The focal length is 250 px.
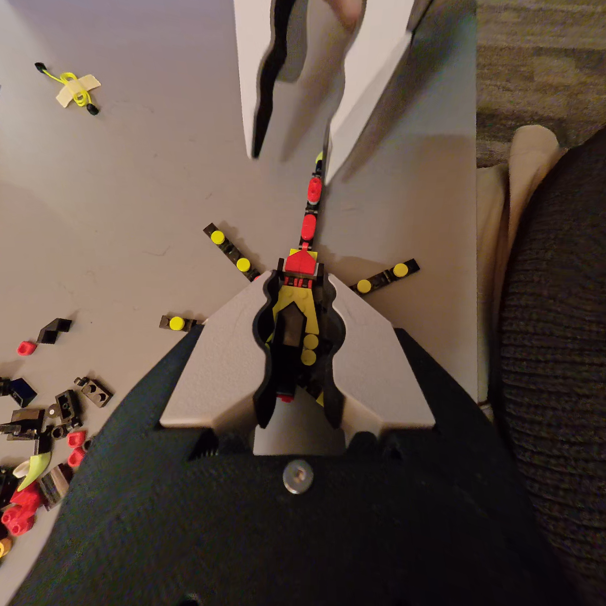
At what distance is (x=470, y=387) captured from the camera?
0.461 ft

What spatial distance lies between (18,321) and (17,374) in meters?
0.033

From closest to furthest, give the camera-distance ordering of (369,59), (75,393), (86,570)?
(86,570)
(369,59)
(75,393)

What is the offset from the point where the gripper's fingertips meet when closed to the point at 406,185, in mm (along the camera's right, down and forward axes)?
(70, -65, 19)

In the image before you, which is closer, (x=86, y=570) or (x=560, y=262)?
(x=86, y=570)

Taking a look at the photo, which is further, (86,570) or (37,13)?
(37,13)

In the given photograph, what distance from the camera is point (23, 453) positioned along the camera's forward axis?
0.144 metres

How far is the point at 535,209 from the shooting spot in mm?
155

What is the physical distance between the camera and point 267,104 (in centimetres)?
13.3

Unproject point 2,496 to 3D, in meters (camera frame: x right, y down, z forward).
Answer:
(-0.157, 0.101, 0.133)

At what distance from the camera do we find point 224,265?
16.5cm

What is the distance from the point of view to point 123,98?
0.201m

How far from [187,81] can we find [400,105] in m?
0.167

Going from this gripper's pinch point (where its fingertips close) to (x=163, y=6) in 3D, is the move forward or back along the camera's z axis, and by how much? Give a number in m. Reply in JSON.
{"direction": "forward", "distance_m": 0.070}

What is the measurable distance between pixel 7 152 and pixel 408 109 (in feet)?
0.997

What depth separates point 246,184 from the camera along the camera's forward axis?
0.178 m

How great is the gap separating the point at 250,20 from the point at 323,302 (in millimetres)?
135

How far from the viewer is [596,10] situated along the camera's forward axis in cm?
111.7

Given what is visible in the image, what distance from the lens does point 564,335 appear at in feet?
0.378

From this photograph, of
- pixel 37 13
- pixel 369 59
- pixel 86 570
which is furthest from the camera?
pixel 37 13

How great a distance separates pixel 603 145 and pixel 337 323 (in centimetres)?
19.3

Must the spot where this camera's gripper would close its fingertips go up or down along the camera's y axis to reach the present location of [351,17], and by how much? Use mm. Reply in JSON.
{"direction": "up", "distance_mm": 150}

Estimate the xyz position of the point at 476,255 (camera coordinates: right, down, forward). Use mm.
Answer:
(108, -29, 158)

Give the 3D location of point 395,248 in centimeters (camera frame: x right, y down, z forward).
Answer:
(5.9, -3.5, 16.2)

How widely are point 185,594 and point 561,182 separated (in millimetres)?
236

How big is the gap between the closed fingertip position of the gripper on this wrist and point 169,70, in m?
0.211

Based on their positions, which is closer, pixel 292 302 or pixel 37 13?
pixel 292 302
